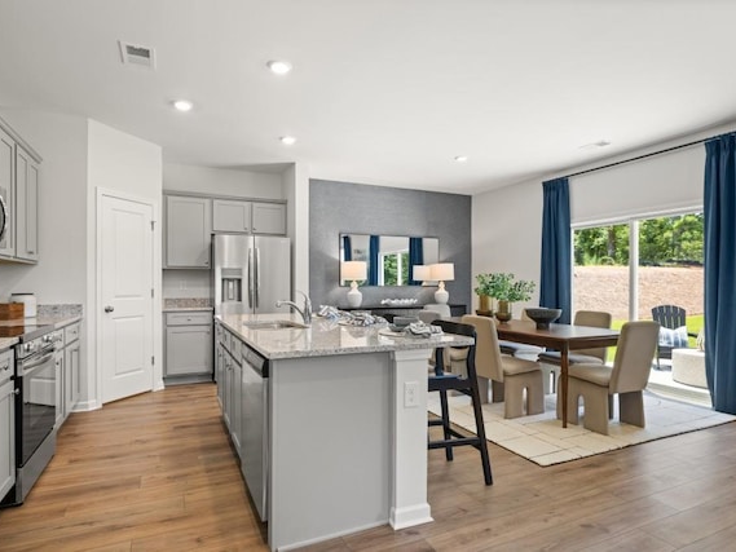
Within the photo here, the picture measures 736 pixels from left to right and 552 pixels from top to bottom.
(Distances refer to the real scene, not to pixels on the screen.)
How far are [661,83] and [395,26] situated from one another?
220 centimetres

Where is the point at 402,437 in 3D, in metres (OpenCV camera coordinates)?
(0.16, 0.77, 2.12)

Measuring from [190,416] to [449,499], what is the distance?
244 cm

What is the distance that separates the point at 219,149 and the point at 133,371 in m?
2.59

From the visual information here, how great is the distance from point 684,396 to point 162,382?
18.3 ft

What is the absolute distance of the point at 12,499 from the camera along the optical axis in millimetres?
2262

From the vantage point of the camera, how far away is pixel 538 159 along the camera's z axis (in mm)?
5522

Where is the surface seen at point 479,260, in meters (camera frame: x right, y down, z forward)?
(1.83, -0.26, 7.38)

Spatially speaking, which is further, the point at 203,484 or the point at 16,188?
the point at 16,188

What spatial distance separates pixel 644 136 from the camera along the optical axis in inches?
182

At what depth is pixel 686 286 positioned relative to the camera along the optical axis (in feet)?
15.9

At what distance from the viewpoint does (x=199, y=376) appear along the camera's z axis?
519 cm

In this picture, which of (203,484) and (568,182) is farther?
(568,182)

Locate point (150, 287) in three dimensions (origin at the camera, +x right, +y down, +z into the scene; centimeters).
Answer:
(-233, 12, 464)

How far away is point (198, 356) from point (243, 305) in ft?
2.57

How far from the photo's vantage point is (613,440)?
10.9 feet

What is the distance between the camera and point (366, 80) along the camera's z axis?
3.33m

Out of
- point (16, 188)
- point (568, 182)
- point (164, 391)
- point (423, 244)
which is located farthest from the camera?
point (423, 244)

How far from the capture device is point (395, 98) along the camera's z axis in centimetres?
367

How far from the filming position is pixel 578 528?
7.07 feet

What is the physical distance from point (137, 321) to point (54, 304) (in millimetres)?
790

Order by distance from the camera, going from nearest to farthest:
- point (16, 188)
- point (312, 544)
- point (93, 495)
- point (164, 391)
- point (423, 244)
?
point (312, 544), point (93, 495), point (16, 188), point (164, 391), point (423, 244)
